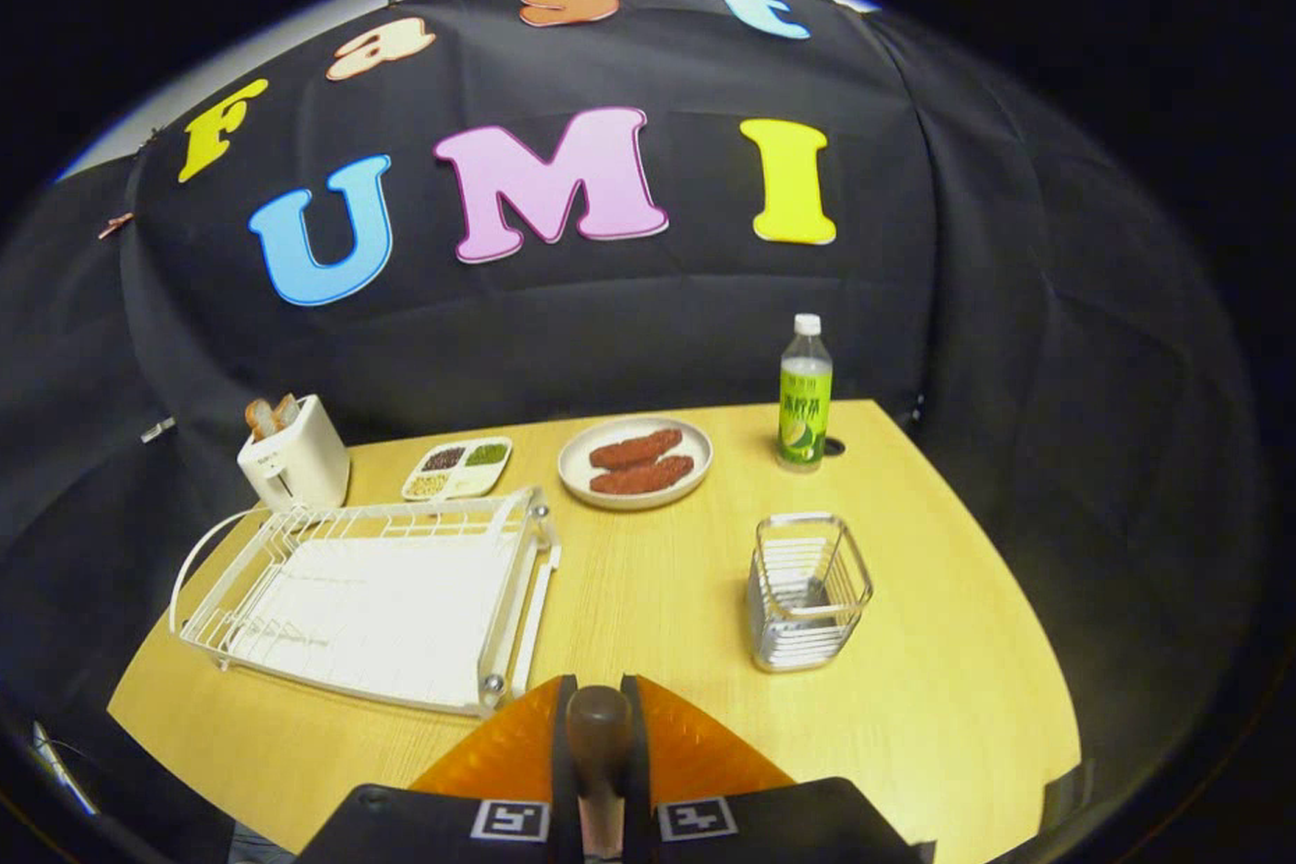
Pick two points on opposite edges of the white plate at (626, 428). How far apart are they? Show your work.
Physical span ~ 19.7 cm
Opposite edges: (558, 463), (710, 463)
Apparent span = 710 - 558 = 152 px
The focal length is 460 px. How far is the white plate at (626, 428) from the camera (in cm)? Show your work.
Depth = focal length * physical span / apparent span = 460 * 19.7 / 152 = 59.6 cm
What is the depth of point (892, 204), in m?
0.53
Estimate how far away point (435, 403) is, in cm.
80.2
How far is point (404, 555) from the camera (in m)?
0.51
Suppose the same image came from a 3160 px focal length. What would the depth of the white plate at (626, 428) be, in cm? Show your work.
Depth = focal length * physical span / apparent span = 3160 * 19.7 / 152 = 409.6 cm
